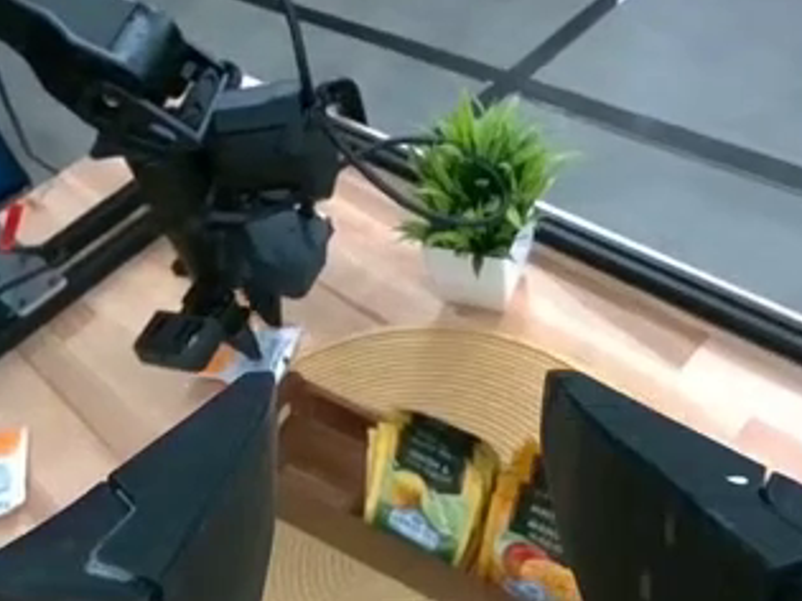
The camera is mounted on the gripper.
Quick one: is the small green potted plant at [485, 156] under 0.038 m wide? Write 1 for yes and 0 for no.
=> 0
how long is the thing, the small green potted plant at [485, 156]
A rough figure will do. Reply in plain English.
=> That's around 0.15 m.
